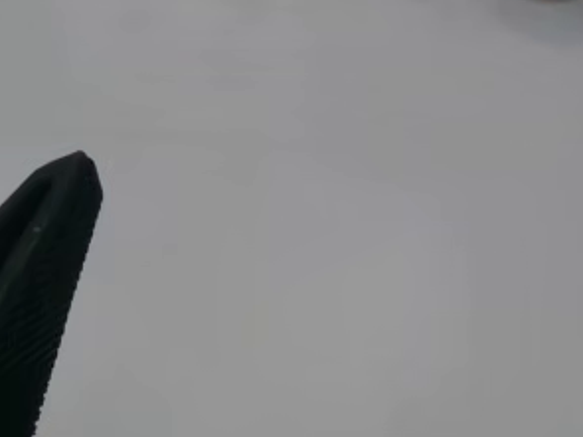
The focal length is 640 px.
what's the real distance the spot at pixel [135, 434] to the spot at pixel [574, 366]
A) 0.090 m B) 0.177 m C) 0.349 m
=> B
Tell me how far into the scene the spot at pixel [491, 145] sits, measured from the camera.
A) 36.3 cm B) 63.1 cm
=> A
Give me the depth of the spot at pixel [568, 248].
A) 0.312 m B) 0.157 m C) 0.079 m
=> A
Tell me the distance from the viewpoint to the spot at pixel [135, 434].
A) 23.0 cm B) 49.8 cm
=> A
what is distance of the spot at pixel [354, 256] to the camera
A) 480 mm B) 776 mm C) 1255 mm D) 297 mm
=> D
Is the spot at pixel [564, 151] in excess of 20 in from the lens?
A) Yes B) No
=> B
